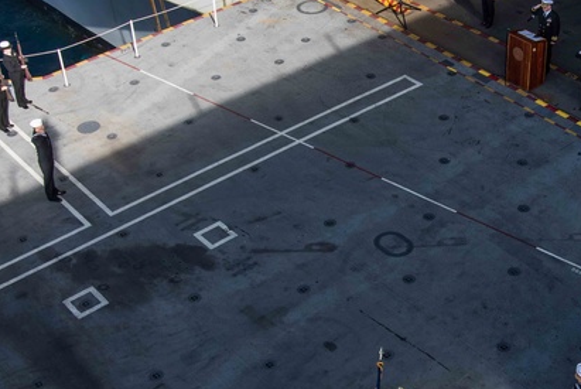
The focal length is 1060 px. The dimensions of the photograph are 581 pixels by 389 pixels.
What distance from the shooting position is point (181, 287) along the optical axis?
16.2 m

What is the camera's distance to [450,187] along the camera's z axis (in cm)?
1781

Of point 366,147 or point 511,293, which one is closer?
point 511,293

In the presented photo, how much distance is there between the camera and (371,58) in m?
21.7

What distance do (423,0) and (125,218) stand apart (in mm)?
9705

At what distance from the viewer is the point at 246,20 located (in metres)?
23.3

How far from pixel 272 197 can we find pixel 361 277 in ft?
8.67

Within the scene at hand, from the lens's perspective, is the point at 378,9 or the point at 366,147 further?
the point at 378,9

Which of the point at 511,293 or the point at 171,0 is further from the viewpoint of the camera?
the point at 171,0

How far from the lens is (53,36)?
30758 mm

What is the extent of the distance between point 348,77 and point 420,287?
6636mm

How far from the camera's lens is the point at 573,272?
15.8 meters

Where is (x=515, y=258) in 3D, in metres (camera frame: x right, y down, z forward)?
(3.47, 0.98, 16.14)

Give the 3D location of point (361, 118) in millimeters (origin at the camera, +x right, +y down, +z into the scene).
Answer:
(1330, -1419, 19866)

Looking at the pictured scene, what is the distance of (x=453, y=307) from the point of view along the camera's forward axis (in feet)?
50.2

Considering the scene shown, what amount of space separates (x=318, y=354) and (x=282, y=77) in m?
8.02

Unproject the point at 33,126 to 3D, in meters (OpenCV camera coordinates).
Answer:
(-4.15, -1.09, 17.89)

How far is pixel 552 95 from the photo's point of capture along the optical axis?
20.1 metres

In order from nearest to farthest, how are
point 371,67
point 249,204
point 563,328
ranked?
point 563,328, point 249,204, point 371,67

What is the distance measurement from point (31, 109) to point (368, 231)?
7519mm

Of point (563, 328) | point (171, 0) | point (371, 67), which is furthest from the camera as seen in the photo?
point (171, 0)

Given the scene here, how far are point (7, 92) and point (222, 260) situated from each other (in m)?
6.11

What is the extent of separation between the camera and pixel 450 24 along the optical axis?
2293cm
